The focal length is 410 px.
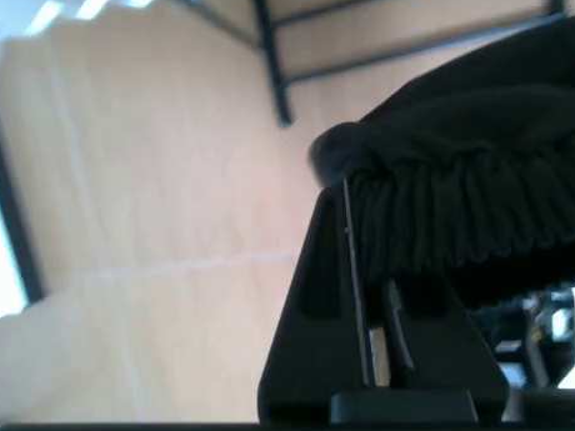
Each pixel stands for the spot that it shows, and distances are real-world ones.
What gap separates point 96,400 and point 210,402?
44.1 cm

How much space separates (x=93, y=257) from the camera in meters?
1.450

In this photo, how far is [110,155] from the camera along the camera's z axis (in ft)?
4.489

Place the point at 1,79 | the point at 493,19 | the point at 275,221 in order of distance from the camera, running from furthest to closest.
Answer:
the point at 1,79, the point at 275,221, the point at 493,19

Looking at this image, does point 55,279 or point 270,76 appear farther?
point 55,279

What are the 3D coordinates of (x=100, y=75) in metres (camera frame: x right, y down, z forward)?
(-0.583, -0.441, 1.342)

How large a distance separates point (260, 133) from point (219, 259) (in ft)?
1.368

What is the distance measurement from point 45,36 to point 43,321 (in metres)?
0.970

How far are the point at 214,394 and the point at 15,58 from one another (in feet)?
4.220

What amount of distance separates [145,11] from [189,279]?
0.836 m

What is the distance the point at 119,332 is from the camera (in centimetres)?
146.6

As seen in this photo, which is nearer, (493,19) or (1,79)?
(493,19)

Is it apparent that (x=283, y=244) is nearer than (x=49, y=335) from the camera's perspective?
Yes

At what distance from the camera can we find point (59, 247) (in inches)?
58.21

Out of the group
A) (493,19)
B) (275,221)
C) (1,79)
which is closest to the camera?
(493,19)

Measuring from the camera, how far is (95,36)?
132.9cm

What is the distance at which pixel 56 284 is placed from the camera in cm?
150.5

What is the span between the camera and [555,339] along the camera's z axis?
923mm

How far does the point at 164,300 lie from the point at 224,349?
0.256 metres

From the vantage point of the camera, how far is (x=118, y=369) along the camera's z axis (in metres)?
1.491

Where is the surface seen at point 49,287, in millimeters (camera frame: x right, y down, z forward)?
(-828, 254, 1515)

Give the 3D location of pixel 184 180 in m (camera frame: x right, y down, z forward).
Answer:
(-0.317, -0.110, 1.314)

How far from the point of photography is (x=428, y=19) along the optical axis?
1.055m
